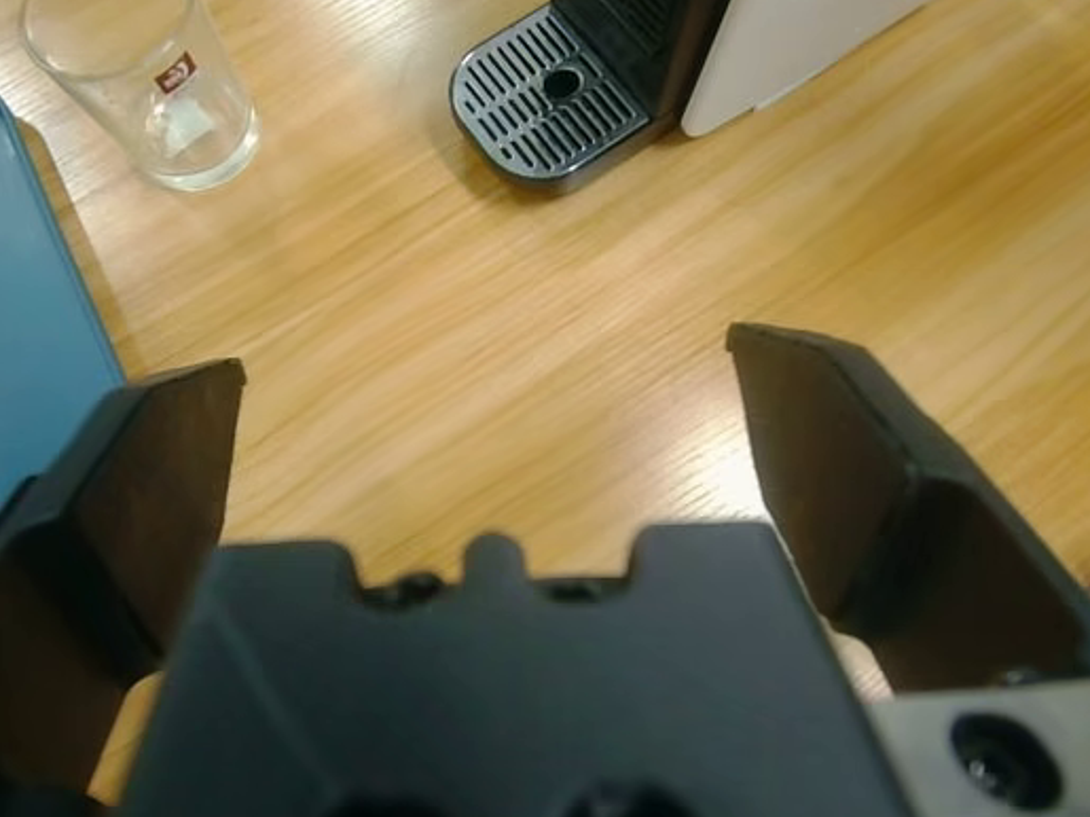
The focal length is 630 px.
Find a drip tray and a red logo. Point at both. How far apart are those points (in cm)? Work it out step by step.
Drip tray: pixel (542, 106), depth ≈ 30.4 cm
Red logo: pixel (185, 68), depth ≈ 25.8 cm
Difference across the image ≈ 15.2 cm
Depth difference = 30.4 − 25.8 = 4.6 cm
Distance = √(difference across the image² + depth difference²) = √(15.2² + 4.6²) = 15.9 cm
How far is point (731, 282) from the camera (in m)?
0.308
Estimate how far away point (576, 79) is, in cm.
30.6
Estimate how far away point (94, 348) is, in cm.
30.6
